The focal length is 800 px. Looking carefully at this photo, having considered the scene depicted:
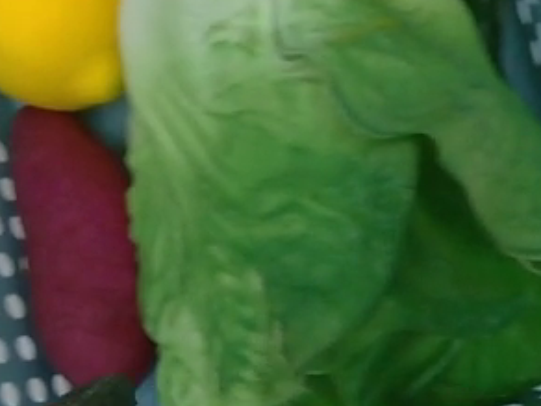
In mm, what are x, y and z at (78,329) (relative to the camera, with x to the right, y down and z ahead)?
(-61, 41, 261)

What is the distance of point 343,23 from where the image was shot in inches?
7.34

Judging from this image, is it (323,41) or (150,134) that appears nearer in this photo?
(323,41)

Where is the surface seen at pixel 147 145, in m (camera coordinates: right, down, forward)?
(-0.033, -0.015, 0.228)

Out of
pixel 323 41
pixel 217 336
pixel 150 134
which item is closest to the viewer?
pixel 323 41

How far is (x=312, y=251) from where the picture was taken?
0.597 feet

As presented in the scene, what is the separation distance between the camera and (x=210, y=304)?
20.5cm

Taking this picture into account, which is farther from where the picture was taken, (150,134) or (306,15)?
(150,134)

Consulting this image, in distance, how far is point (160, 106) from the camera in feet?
0.727

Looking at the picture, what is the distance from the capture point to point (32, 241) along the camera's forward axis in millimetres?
278

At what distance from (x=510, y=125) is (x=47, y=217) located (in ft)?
0.533

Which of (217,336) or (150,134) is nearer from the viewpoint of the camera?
(217,336)

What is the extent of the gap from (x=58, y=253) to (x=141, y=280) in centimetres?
4.2

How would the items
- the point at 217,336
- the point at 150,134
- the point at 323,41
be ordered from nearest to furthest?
the point at 323,41 < the point at 217,336 < the point at 150,134

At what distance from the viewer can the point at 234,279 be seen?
0.647 feet

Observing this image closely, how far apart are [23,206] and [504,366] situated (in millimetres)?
172

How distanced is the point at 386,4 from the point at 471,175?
0.061m

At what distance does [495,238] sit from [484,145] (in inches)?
0.76

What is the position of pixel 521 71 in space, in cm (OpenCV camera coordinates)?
(8.6, -4.5, 27.2)

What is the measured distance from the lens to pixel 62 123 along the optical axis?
11.53 inches

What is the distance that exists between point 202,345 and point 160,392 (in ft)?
0.083

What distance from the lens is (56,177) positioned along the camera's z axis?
0.916ft

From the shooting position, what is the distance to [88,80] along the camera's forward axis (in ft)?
0.918
